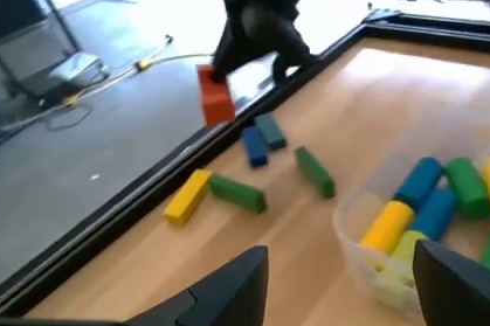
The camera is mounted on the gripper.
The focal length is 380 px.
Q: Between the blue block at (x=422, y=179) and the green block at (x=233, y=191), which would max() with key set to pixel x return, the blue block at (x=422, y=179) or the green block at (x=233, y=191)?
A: The blue block
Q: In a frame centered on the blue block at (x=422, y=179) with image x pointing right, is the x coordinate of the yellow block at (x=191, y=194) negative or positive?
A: Negative
